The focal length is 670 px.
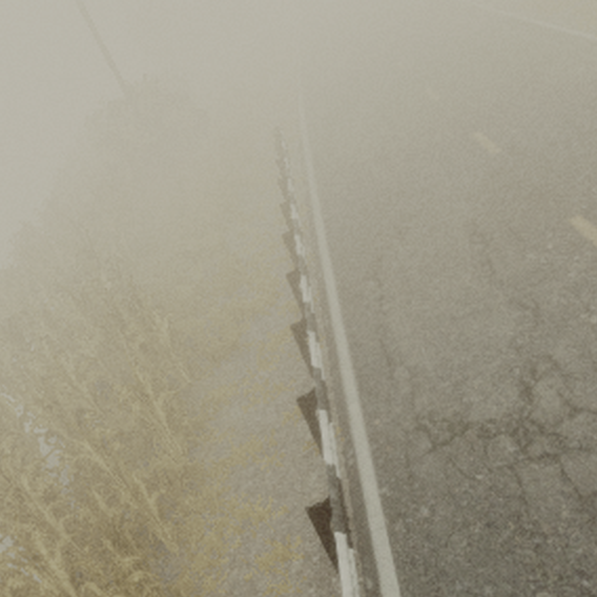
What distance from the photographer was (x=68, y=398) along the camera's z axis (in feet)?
35.0

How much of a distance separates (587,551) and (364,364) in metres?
4.53

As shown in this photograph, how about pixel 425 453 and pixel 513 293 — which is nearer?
pixel 425 453

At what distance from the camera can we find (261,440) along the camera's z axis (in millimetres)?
9426

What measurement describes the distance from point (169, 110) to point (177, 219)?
11.1 m

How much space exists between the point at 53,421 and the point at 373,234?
7.11 meters

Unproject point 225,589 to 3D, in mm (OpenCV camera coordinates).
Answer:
(-787, 3233, 7010)

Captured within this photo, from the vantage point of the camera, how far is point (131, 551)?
22.1ft

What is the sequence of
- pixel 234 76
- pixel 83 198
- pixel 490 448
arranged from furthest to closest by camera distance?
pixel 234 76
pixel 83 198
pixel 490 448

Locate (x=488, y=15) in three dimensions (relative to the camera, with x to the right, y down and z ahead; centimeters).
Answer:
(624, -938, 2769)

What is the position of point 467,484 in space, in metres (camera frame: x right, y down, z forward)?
(1.69, 1.92, 6.97)

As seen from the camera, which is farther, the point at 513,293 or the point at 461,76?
the point at 461,76

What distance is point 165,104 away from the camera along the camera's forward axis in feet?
101

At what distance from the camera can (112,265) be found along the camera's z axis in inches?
681

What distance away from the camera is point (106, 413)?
36.5ft

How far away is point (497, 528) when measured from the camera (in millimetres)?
6310

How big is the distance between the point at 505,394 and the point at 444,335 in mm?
1769

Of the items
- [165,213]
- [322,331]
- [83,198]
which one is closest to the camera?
[322,331]

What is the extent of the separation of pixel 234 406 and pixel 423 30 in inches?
938

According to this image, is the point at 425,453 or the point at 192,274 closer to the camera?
the point at 425,453

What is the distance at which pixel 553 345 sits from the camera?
8.49 metres
